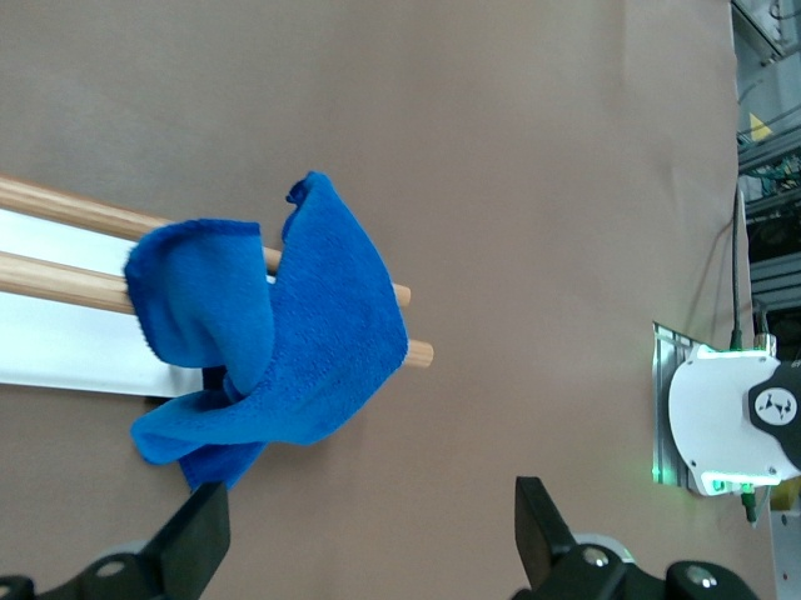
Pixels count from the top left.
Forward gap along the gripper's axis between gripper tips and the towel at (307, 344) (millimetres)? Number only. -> 67
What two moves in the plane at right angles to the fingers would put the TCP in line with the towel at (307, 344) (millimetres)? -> left: 35, then up: 38
